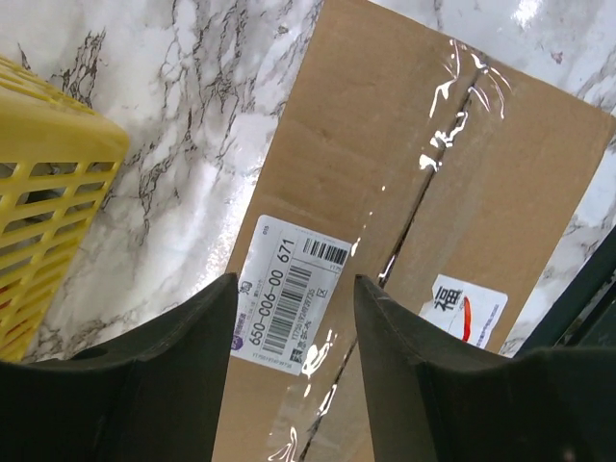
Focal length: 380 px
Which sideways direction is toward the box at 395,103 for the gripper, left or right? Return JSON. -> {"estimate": "right"}
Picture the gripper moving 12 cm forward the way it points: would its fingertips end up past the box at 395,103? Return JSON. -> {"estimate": true}
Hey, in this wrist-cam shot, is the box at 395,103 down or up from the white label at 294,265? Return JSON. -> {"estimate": "up"}
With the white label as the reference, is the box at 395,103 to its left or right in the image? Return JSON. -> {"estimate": "right"}
